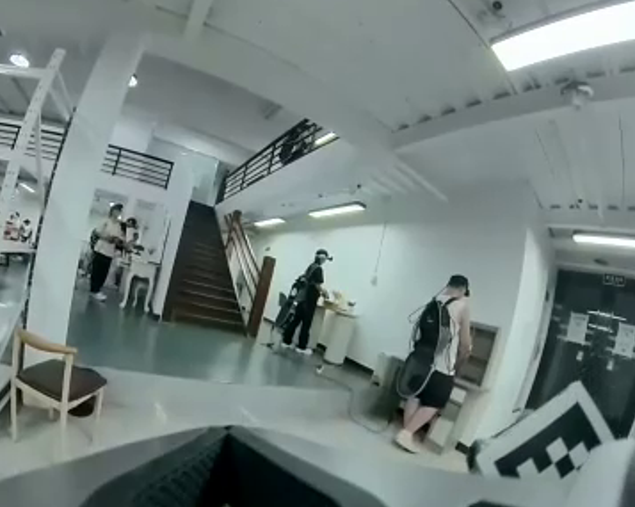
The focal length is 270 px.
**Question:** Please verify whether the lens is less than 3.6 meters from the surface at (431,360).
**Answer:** Yes.

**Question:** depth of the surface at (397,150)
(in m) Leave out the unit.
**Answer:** 2.66

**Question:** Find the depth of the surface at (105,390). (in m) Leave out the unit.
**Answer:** 1.25

